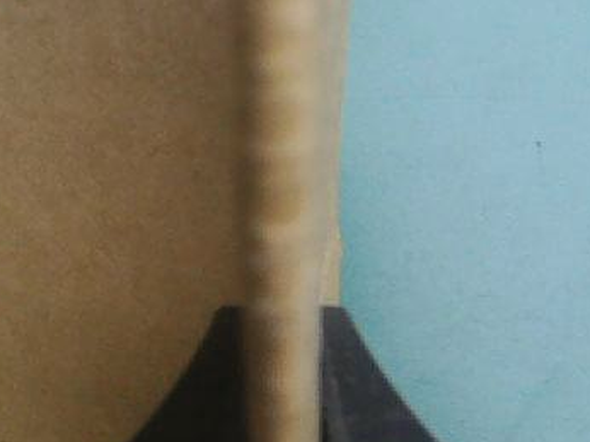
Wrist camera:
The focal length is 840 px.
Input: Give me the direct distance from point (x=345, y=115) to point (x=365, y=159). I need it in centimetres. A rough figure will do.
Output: 2
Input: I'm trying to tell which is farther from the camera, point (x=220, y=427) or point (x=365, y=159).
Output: point (x=365, y=159)
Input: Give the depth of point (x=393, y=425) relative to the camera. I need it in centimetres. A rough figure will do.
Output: 9
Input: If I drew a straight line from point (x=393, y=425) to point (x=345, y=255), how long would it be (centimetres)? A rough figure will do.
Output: 26
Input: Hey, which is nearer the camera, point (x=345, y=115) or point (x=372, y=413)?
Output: point (x=372, y=413)
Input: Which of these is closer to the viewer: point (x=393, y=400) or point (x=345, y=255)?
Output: point (x=393, y=400)
